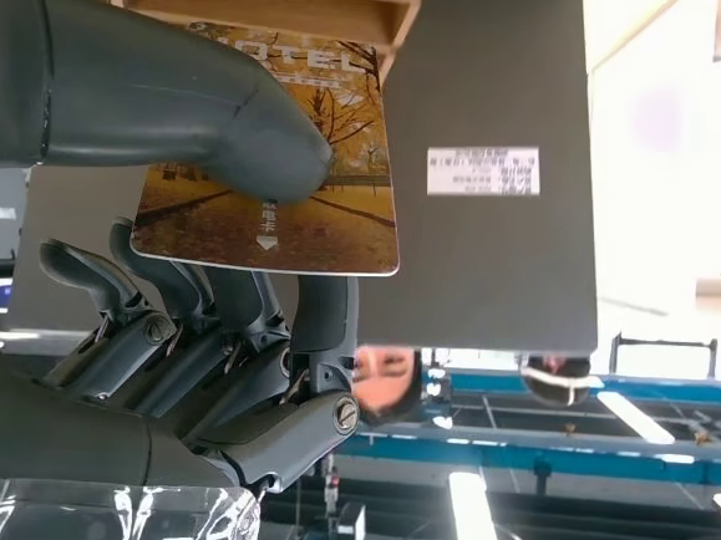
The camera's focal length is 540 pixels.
width of the white sticker @ (470,171) in m?
0.029

